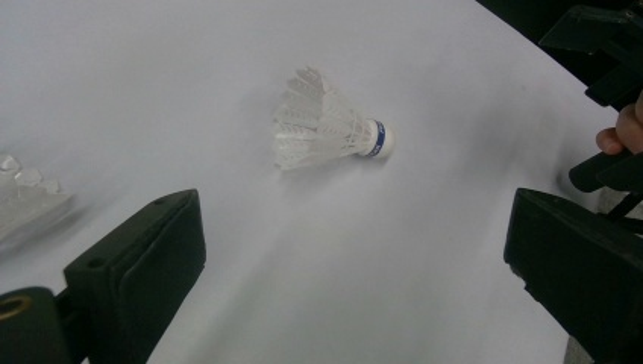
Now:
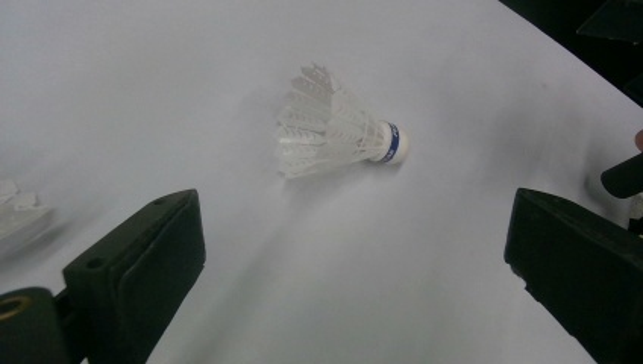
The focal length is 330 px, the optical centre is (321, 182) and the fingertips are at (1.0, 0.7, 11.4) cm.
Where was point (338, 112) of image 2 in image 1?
[329, 111]
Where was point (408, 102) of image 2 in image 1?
[395, 101]
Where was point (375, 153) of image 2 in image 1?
[363, 148]
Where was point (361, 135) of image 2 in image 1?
[350, 132]
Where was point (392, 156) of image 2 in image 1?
[378, 151]
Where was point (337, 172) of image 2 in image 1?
[328, 164]
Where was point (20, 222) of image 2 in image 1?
[46, 205]
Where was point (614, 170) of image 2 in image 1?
[580, 167]
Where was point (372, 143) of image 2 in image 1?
[360, 139]
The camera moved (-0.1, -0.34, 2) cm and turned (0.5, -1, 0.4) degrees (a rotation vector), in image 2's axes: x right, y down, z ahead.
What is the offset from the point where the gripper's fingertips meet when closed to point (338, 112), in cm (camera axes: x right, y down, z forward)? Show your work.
Same point in image 1: (329, 111)
Lens distortion: small
With the camera's turn undone = (329, 111) rotated by (-0.5, 1, -0.4) degrees = (334, 114)
Parallax in x = 334 - 338 = -4 px, too small to triangulate
Depth ≈ 16.2 cm
Right of the camera = (x - centre x) · depth / focal length = (338 - 321) · 16.2 / 330 = 0.8 cm
Down from the camera = (y - centre y) · depth / focal length = (112 - 182) · 16.2 / 330 = -3.4 cm
From the fingertips = (right, down, depth) - fingertips = (0.8, -3.4, 16.2) - (1.0, 0.7, 11.4) = (-0.2, -4.1, 4.8) cm
Is that point where the fingertips would close? no
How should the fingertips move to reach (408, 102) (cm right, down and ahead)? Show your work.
Same point in image 1: (395, 101)
Lens distortion: small
With the camera's turn undone = (395, 101) rotated by (-0.5, 1, -0.4) degrees = (400, 103)
Parallax in x = 400 - 408 = -8 px, too small to triangulate
Depth ≈ 25.5 cm
Right of the camera = (x - centre x) · depth / focal length = (408 - 321) · 25.5 / 330 = 6.7 cm
Down from the camera = (y - centre y) · depth / focal length = (102 - 182) · 25.5 / 330 = -6.2 cm
From the fingertips = (right, down, depth) - fingertips = (6.7, -6.2, 25.5) - (1.0, 0.7, 11.4) = (5.7, -6.9, 14.1) cm
Is that point where the fingertips would close? no
